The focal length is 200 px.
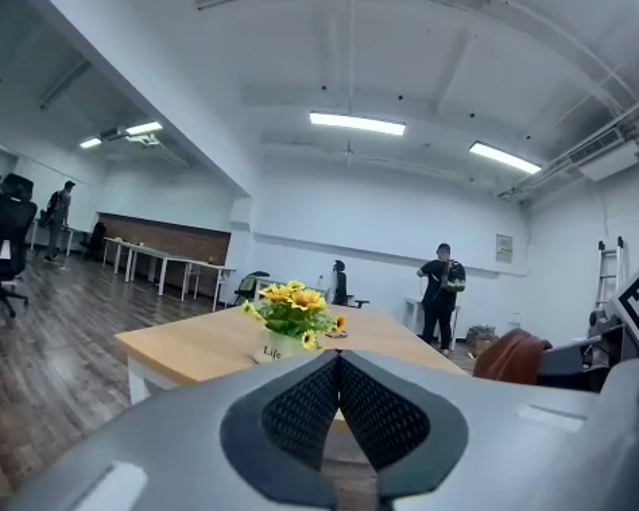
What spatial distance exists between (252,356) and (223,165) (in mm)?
2941

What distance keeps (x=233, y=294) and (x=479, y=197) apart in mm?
5155

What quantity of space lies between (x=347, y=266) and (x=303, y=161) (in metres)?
2.187

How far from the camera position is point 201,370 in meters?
0.311

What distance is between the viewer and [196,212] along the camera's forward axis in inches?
156.82

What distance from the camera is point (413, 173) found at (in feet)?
11.470

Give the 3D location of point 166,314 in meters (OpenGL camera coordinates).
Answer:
(-2.110, -0.812, -2.422)

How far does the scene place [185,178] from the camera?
4.090 metres

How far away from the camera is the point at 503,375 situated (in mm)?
163

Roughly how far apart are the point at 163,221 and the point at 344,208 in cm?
403.6

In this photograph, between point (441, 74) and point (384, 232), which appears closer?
point (441, 74)

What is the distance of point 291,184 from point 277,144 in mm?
777

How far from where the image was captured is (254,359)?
405mm

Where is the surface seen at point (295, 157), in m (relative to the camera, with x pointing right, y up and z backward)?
(-0.483, 1.928, -3.754)

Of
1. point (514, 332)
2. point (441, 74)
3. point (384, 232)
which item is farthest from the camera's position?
point (384, 232)

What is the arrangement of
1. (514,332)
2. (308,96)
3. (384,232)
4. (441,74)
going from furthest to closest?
(384,232) → (308,96) → (441,74) → (514,332)

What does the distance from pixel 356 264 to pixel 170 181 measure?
4.634m

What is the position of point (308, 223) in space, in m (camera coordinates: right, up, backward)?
(-0.211, 0.586, -3.647)

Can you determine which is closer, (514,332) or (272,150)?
(514,332)

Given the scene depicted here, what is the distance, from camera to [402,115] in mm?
2335

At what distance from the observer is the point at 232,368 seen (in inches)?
13.55

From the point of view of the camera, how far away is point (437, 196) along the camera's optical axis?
3.418 meters

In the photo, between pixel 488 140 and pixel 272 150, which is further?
pixel 272 150
